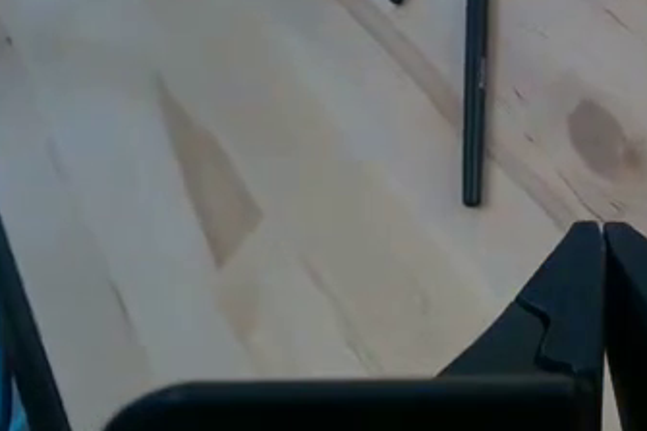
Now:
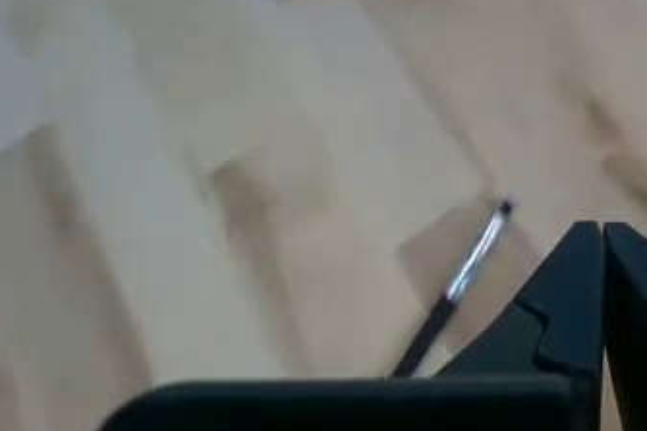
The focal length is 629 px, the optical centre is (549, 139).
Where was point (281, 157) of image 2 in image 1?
out of view
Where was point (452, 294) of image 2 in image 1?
out of view
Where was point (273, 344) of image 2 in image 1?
out of view
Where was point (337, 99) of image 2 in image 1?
hidden
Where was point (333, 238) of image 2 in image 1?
out of view
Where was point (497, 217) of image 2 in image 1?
out of view
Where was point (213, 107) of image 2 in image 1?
hidden
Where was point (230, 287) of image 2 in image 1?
out of view
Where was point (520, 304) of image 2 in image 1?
on the gripper
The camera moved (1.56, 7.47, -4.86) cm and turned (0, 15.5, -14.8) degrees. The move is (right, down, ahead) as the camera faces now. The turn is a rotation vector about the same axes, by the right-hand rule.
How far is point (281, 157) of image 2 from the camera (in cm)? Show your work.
In image 1: out of view, so can't triangulate
Depth ~ 22.5 cm
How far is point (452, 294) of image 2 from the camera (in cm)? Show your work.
In image 1: out of view, so can't triangulate
Depth ~ 20.5 cm
